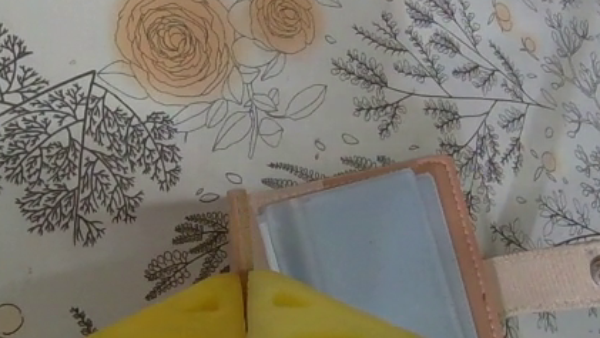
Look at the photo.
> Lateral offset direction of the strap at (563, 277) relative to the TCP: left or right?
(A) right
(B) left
(A) right
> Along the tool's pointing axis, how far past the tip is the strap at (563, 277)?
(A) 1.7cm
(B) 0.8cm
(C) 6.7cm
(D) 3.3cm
(C) 6.7cm
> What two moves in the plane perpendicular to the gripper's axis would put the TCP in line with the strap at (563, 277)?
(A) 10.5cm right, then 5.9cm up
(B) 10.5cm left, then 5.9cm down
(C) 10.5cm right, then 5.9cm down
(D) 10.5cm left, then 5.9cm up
(C) 10.5cm right, then 5.9cm down
